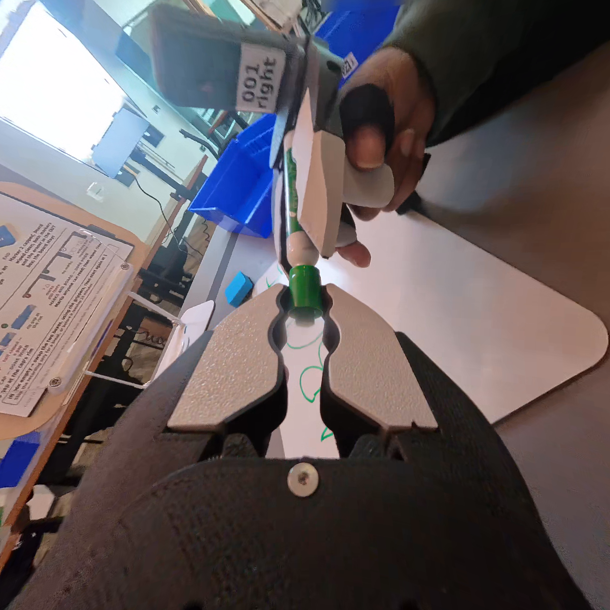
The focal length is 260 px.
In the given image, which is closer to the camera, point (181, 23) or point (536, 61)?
point (181, 23)

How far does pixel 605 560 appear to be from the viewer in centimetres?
10.1

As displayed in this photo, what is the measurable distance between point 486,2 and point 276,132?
0.15m

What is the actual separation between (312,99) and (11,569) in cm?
200.5

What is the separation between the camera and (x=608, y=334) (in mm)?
128

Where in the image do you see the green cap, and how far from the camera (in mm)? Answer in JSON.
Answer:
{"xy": [305, 287], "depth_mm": 120}

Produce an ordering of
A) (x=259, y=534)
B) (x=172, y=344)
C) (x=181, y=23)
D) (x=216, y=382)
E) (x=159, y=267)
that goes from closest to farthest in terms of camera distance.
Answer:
(x=259, y=534), (x=216, y=382), (x=181, y=23), (x=172, y=344), (x=159, y=267)

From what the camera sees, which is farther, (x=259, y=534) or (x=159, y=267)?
(x=159, y=267)

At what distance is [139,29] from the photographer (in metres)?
4.15

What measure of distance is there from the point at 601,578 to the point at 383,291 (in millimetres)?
186

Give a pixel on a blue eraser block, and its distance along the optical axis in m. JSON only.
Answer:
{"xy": [238, 292], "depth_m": 0.411}

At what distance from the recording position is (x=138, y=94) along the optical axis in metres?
4.32

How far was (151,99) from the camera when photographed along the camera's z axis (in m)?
4.58

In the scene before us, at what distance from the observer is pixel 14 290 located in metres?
0.36

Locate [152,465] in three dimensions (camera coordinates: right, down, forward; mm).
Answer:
(-33, 35, 55)

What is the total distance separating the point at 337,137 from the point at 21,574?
6.554ft

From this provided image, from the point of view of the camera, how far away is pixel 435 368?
80 mm

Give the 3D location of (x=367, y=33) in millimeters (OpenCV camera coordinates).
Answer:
(125, -540, 508)

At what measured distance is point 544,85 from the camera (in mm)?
216

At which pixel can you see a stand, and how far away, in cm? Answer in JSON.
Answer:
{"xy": [49, 313], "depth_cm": 37.2}
